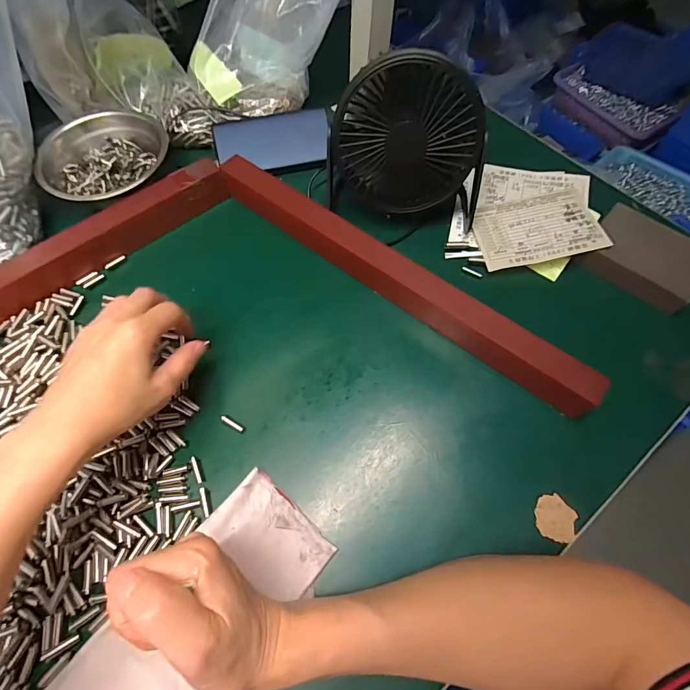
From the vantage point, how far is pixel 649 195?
3.684ft

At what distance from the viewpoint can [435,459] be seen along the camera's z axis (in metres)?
0.30

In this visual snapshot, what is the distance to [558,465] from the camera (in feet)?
0.99

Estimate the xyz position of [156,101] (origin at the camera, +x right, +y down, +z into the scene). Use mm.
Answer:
(-217, -279, 451)

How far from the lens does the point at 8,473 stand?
205mm

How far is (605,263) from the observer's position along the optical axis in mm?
357

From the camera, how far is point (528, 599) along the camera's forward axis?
0.710ft

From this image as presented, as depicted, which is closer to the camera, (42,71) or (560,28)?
(42,71)

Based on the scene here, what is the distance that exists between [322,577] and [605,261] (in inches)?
13.99

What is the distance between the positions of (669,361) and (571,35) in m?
1.90

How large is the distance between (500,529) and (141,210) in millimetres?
423

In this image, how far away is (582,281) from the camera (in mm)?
369

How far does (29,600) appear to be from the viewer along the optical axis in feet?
0.86

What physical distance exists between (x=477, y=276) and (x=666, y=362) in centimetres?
17.4

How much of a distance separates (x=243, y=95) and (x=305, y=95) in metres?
0.07

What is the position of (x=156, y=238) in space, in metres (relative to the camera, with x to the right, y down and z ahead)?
(-0.193, -0.109, 0.404)

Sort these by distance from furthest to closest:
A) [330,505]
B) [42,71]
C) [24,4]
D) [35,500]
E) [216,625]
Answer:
[42,71] > [24,4] > [330,505] > [35,500] > [216,625]

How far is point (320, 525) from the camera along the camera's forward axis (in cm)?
28.5

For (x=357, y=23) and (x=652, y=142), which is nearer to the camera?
(x=357, y=23)

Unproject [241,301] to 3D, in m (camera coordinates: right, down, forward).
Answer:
(-0.099, -0.041, 0.378)

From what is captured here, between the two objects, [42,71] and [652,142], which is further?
[652,142]

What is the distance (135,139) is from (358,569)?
488 millimetres

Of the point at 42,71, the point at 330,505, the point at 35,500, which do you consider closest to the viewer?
the point at 35,500
